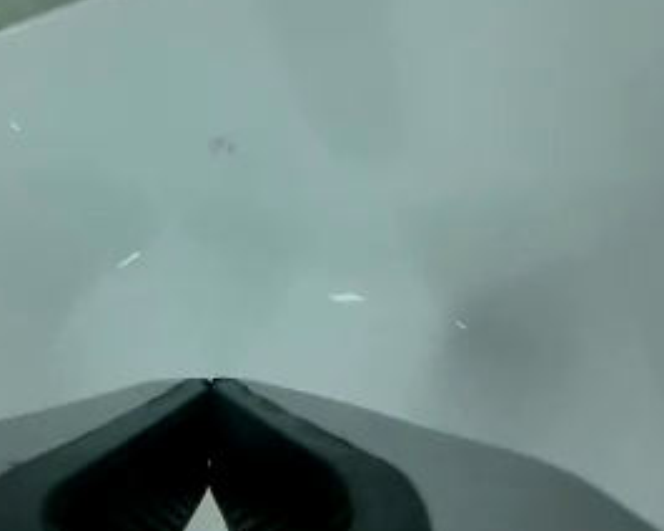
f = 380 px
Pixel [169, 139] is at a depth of 17 inches.
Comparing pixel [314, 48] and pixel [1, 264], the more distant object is pixel [1, 264].
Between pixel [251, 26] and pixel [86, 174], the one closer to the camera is pixel [251, 26].
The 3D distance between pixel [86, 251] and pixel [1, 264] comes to 8 inches.
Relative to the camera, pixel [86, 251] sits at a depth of 23 inches.
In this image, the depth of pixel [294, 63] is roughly 12 inches.
